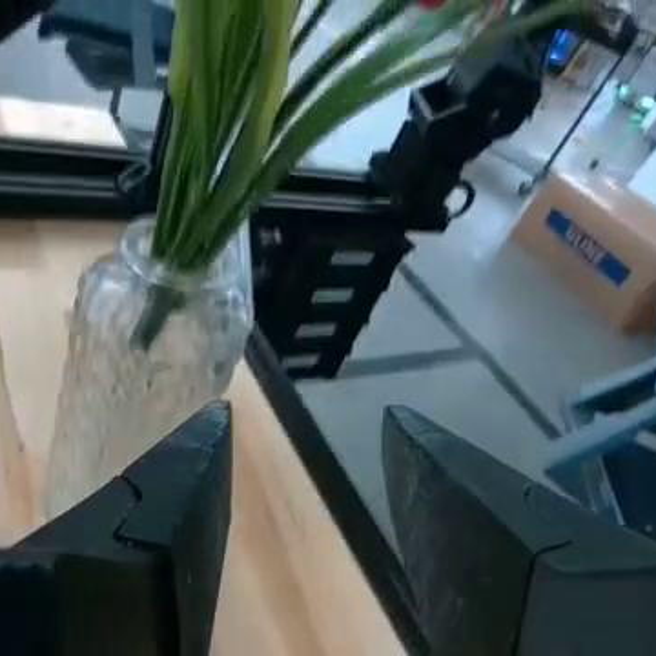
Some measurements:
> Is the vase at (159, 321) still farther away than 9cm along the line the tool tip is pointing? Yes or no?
No
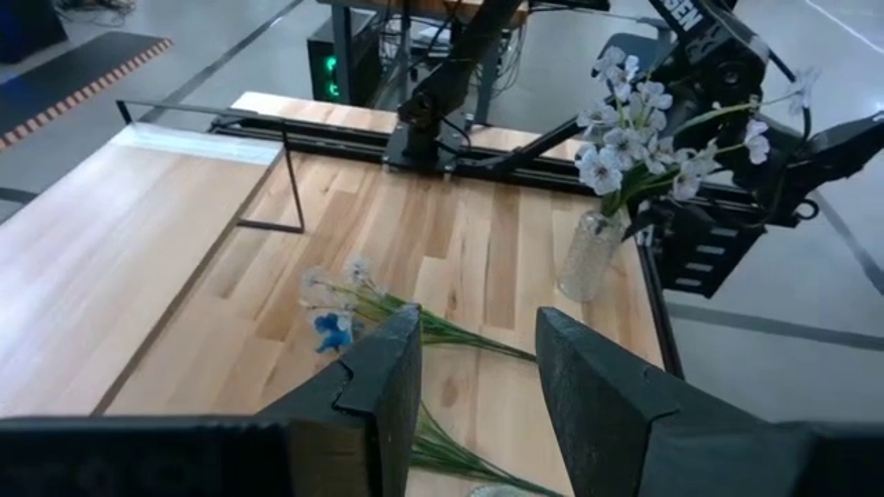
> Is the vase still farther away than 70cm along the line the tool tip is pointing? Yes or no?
No
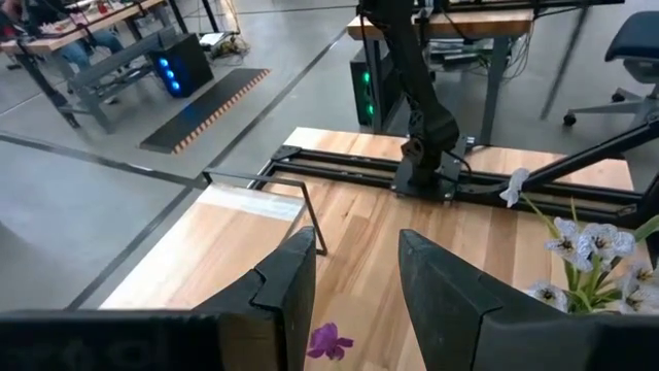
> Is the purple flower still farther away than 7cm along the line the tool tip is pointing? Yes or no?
Yes
